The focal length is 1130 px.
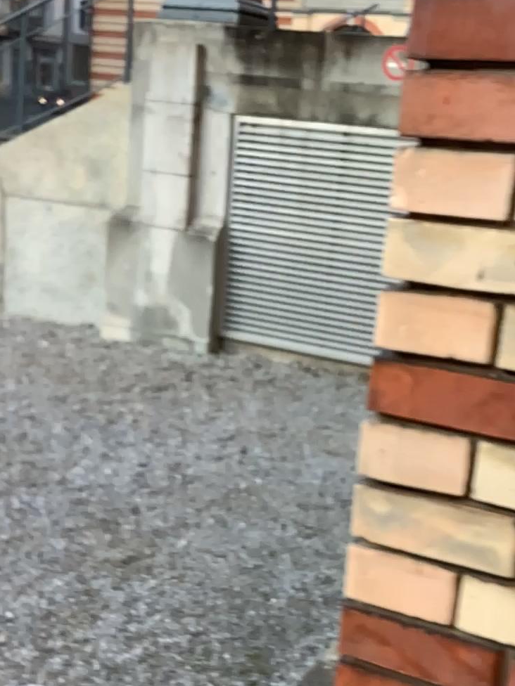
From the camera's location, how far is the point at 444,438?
1.15 metres

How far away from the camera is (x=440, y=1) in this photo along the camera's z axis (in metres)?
1.09

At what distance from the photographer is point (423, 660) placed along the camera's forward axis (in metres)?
1.20

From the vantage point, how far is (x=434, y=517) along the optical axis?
1.17 m

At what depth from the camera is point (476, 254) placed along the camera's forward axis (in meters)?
1.11

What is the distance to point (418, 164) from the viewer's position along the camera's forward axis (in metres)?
1.12

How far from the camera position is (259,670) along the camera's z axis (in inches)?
137

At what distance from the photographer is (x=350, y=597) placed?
48.4 inches

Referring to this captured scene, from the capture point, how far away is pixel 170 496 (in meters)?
4.92
